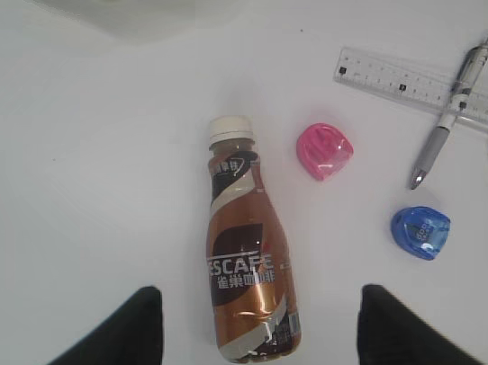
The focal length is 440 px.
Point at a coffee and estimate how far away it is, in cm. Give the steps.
Position in the image: (248, 271)
Endpoints: (232, 116), (261, 360)
Size in pixels = √((261 - 232)² + (360 - 116)²) = 246 px
Actual size ≈ 16.3 cm
Distance from the camera = focal length · actual size / size in pixels = 440 · 16.3 / 246 = 29.2 cm
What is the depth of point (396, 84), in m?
0.360
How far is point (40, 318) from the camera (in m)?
0.318
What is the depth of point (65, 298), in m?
0.321
